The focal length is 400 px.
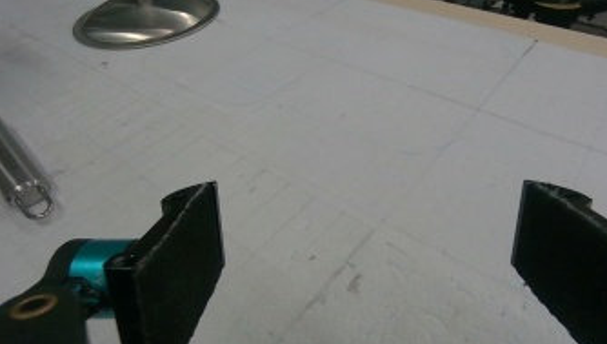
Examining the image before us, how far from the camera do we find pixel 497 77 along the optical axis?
293 millimetres

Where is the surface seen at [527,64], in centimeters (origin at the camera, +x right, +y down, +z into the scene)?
(17.7, -8.5, 30.4)

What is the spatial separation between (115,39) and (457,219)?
352 mm

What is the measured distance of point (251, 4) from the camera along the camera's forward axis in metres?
0.44

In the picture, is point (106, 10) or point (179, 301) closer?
point (179, 301)

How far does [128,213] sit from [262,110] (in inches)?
4.55

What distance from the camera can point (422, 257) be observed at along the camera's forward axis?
183 mm

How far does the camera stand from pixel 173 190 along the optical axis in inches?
9.20

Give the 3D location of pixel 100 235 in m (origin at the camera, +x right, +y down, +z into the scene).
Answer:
(-0.106, 0.034, 0.212)

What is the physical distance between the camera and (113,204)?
22.8cm

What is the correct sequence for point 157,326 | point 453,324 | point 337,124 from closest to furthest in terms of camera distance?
point 157,326 → point 453,324 → point 337,124

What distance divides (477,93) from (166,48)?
27.4 centimetres

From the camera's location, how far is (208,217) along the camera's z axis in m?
0.10

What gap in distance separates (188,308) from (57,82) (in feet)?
1.09

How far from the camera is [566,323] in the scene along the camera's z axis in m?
0.08

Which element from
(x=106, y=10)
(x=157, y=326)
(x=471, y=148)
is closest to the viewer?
(x=157, y=326)

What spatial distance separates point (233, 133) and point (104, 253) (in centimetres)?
19.8

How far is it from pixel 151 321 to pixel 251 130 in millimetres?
210

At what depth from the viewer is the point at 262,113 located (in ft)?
0.94

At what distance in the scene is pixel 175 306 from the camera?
0.249ft

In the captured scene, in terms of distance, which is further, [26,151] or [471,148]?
[26,151]

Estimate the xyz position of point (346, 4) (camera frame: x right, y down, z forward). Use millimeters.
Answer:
(46, -176, 421)

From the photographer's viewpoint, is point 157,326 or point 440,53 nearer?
point 157,326
